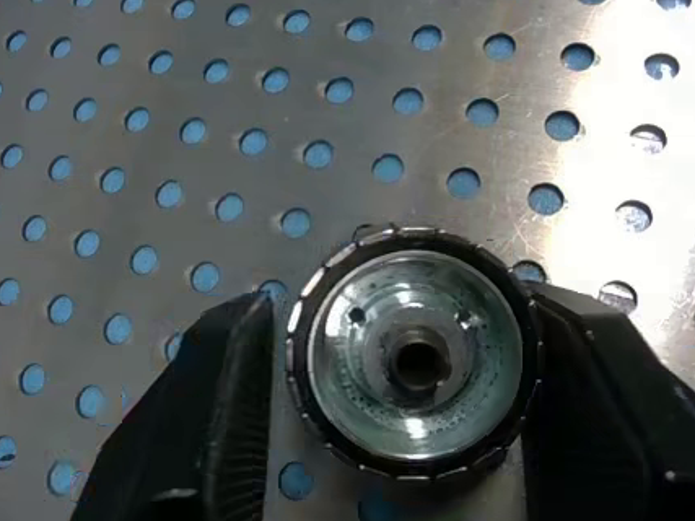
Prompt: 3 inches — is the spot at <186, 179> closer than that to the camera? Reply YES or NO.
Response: NO.

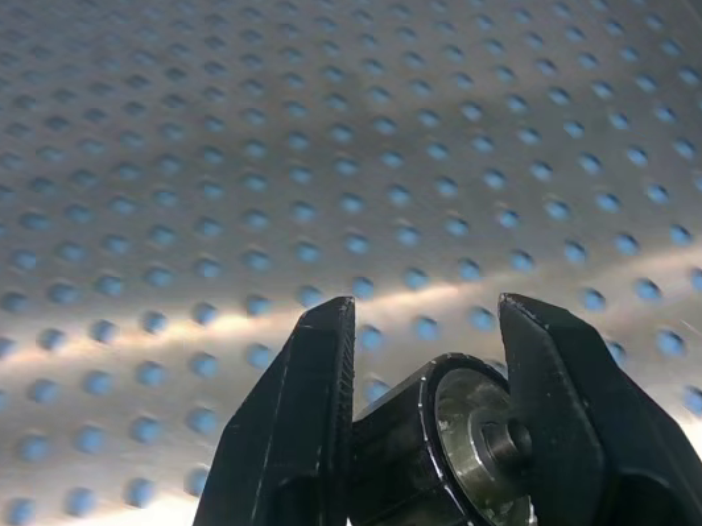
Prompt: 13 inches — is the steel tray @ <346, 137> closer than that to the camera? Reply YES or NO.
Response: YES.

